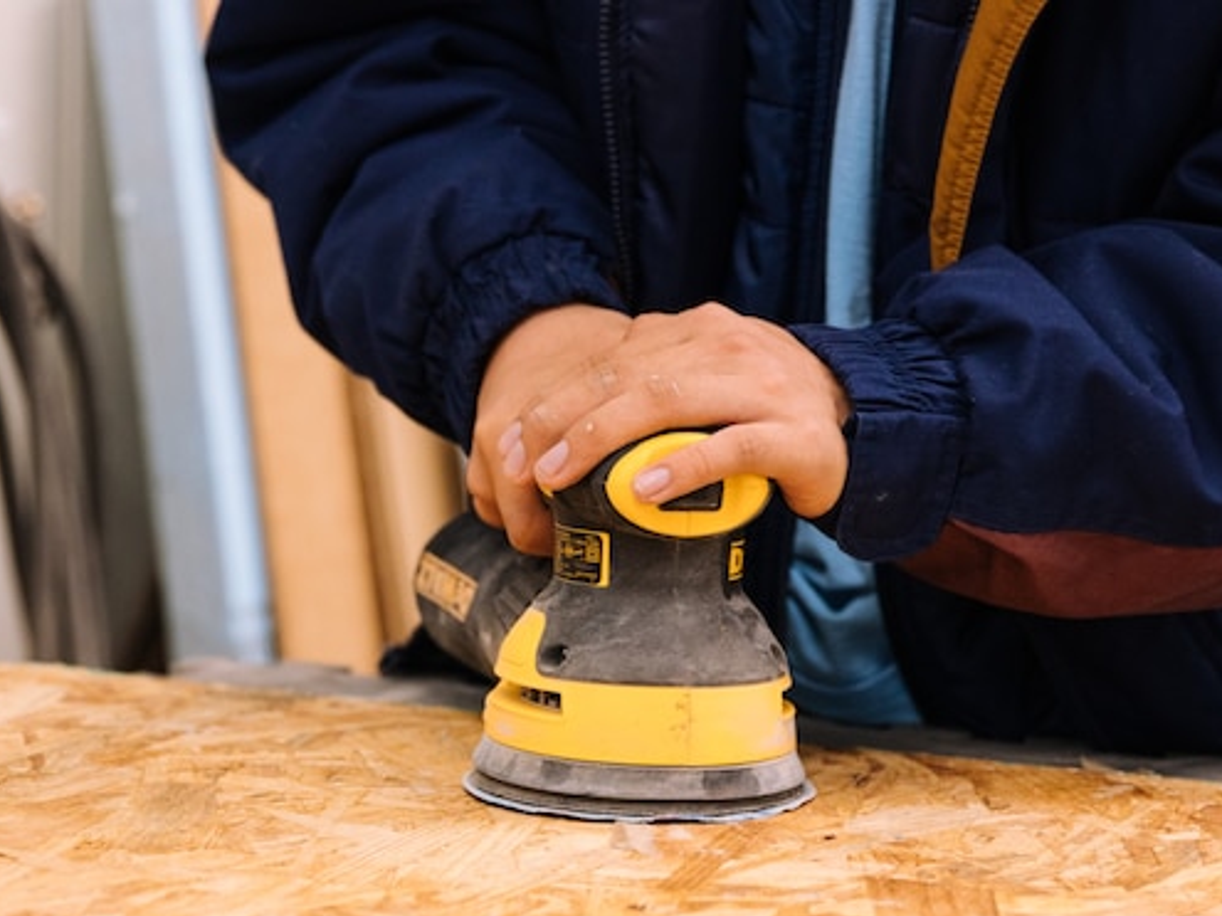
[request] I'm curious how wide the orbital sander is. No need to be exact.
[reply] approx. 0.15 metres
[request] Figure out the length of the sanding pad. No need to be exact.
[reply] approx. 0.13 metres
